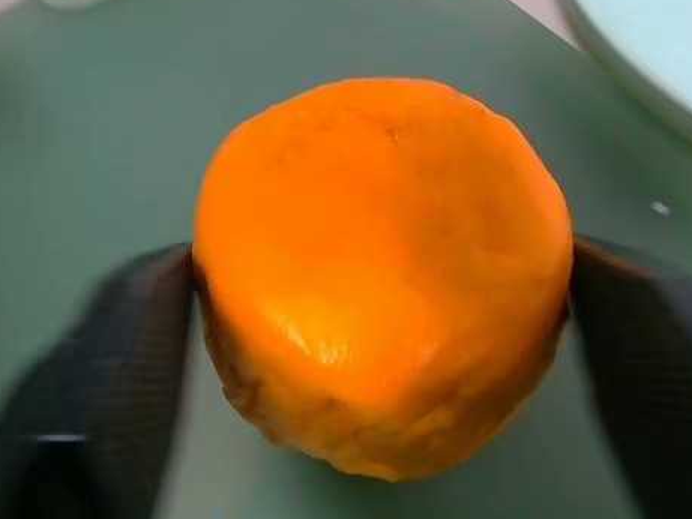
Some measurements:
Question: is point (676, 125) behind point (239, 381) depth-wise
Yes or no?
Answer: yes

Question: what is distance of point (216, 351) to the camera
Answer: 0.095 m, roughly.

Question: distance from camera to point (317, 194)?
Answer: Estimated at 0.086 m.

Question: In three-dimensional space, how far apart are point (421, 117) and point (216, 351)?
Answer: 0.049 m

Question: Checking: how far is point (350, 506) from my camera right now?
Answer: The depth is 0.100 m.

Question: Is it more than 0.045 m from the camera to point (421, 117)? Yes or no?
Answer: yes

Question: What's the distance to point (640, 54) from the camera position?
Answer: Looks like 0.175 m.

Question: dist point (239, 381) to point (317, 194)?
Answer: I get 0.031 m.

